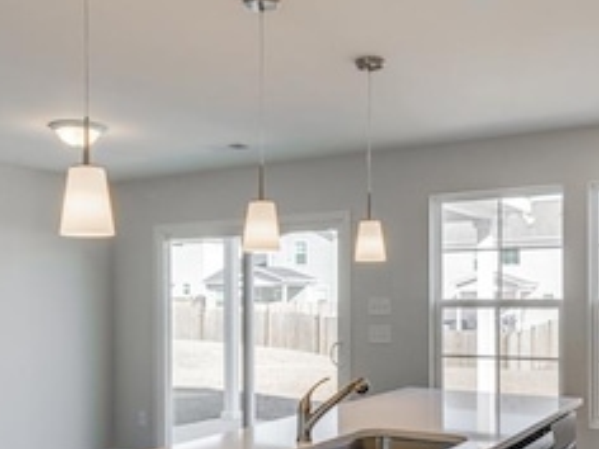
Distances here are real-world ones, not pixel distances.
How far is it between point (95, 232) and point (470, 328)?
3.37 m

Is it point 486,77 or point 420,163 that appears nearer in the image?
point 486,77

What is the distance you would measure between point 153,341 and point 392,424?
381 cm

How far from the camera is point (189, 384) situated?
6.29 meters

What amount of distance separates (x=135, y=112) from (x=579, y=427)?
332cm

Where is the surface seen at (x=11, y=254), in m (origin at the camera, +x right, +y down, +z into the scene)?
(-2.31, 0.27, 5.86)

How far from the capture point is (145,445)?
6323mm

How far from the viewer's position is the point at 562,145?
475 cm

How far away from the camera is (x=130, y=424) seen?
6.45 m

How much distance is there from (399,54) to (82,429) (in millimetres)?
4551

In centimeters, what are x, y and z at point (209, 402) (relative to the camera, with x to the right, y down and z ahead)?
(-78, 156, 620)

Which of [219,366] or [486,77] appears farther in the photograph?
[219,366]

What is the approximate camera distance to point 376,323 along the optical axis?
527 centimetres

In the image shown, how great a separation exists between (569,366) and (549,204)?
1051 mm

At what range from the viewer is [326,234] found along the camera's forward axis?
5670 millimetres

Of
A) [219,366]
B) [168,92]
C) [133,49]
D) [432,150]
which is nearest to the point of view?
[133,49]

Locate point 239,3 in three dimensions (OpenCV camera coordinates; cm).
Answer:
(-22, -80, 284)

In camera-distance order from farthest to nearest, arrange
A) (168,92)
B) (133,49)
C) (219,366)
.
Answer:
(219,366) → (168,92) → (133,49)

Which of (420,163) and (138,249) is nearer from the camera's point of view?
(420,163)

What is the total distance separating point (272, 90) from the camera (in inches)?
155

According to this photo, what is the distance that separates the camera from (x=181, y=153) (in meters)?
5.58

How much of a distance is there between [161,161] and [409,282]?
219 centimetres

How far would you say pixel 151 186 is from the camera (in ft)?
21.5
